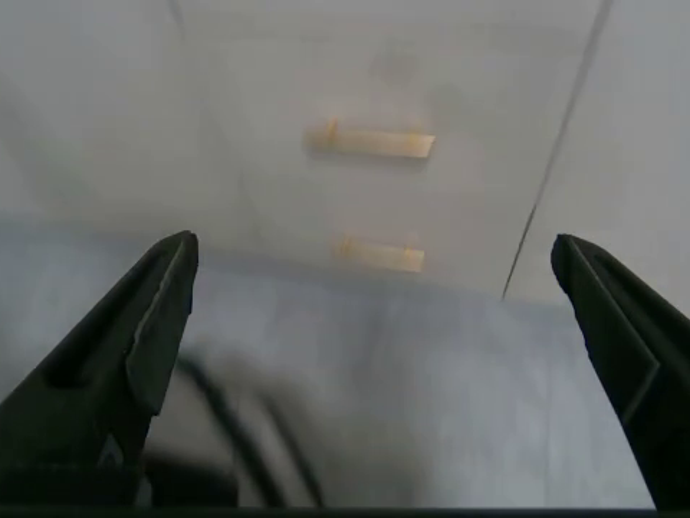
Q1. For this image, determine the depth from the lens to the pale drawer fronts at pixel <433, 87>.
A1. 0.465 m

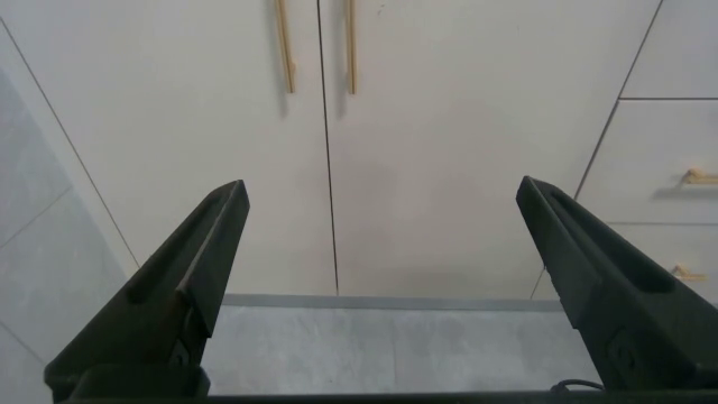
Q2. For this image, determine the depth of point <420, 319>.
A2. 0.826 m

